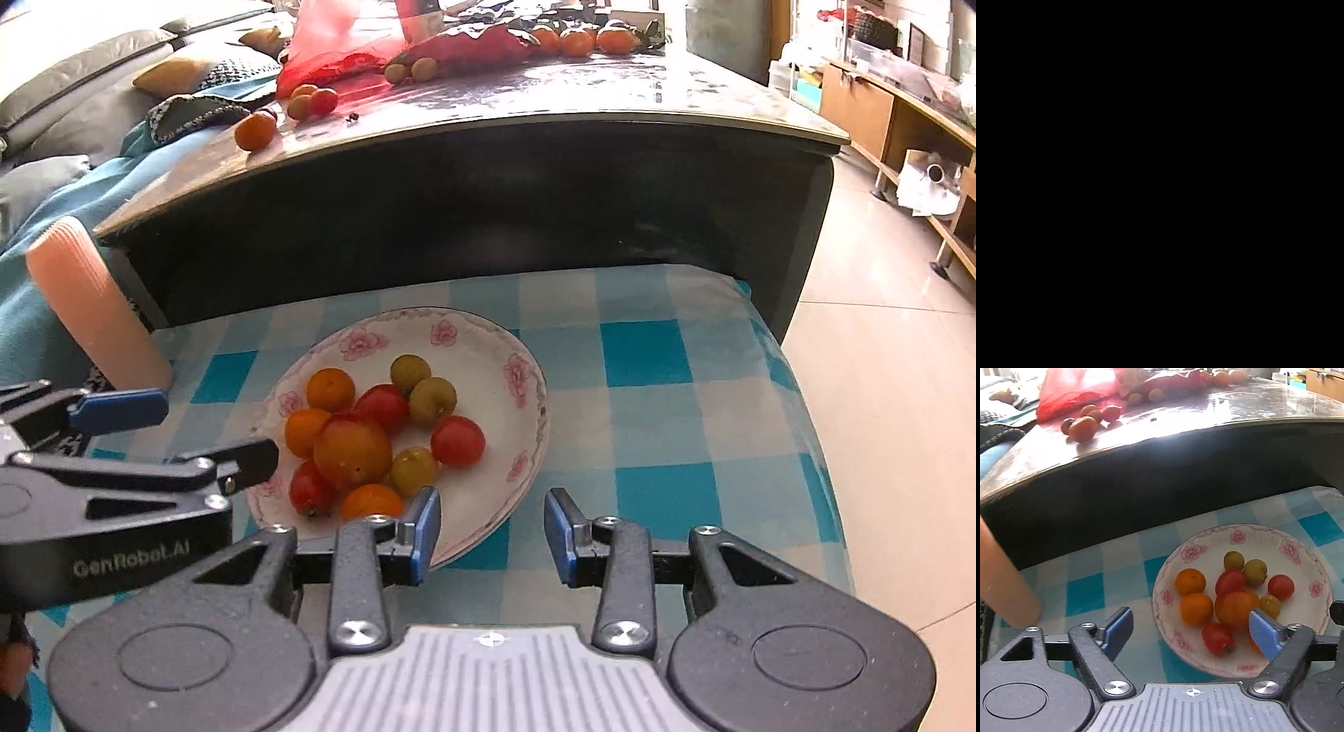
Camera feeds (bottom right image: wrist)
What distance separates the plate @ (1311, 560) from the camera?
9.4 inches
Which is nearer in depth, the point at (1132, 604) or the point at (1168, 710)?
the point at (1168, 710)
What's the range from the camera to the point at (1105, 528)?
13.7 inches
